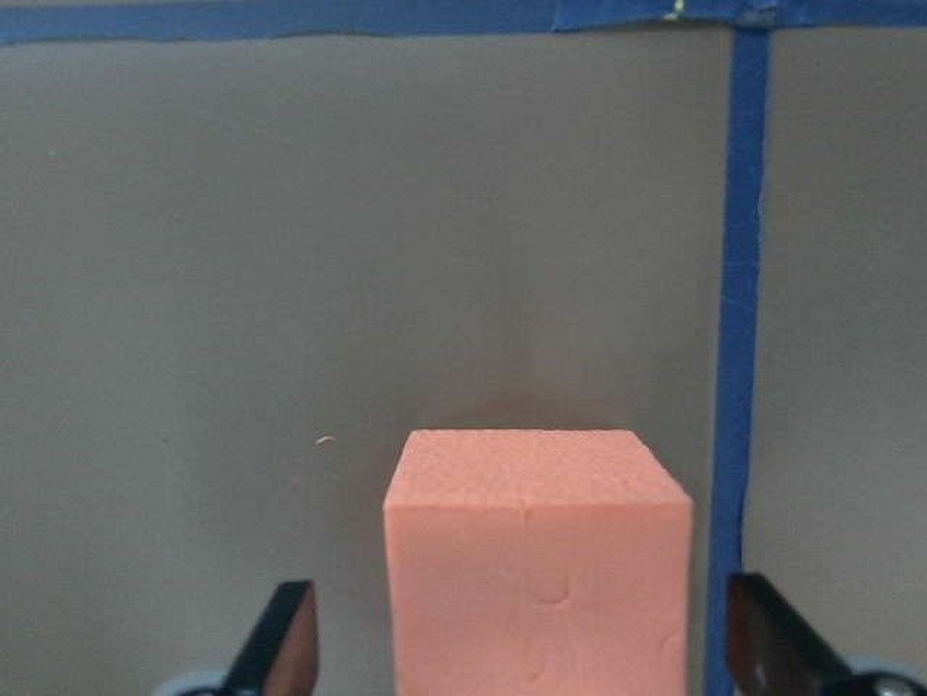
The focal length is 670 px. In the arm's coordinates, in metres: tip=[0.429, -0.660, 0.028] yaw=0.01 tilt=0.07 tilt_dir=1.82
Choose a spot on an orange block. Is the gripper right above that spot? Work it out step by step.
Orange block: at (539, 544)
Spot straight below the gripper: (516, 592)
Gap right in the image ≈ 0.003 m
Gap up in the image ≈ 0.023 m
Image right, in the arm's axes = (cos(yaw), sin(yaw)) = (cos(0.01), sin(0.01)) = (1.000, 0.010)
Image up, in the arm's axes = (-sin(yaw), cos(yaw)) = (-0.010, 1.000)
Move = gap right × image right + gap up × image up = 0.003 × (1.000, 0.010) + 0.023 × (-0.010, 1.000) = (0.003, 0.023) m
New position = tip + move = (0.429, -0.660) + (0.003, 0.023) = (0.432, -0.637) m
Distance to move = √(0.003² + 0.023²) = 0.023 m
Lined up (within 0.02 m)? 0.023 ≥ 0.02, so no
